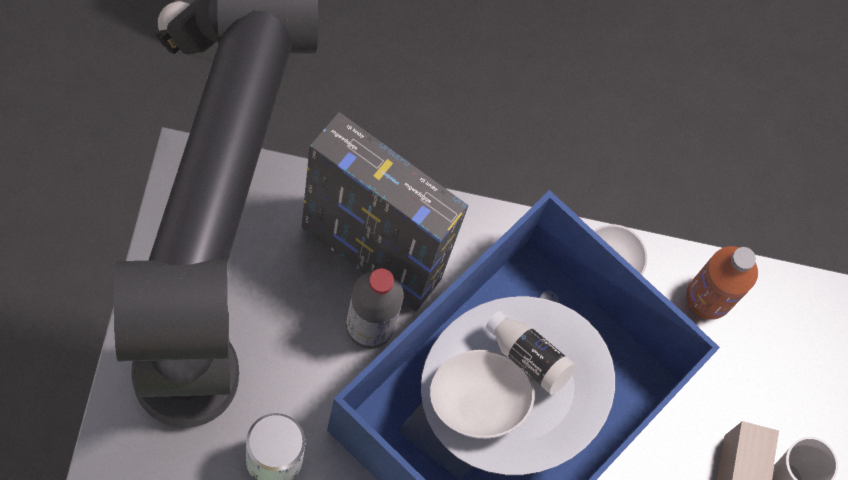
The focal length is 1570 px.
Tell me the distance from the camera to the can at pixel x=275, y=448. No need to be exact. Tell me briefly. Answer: 6 ft, roughly.
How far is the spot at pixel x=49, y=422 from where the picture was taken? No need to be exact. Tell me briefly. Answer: It's about 10 ft away.
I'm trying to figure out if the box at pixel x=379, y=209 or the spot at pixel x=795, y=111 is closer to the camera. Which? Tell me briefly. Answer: Closer: the box at pixel x=379, y=209
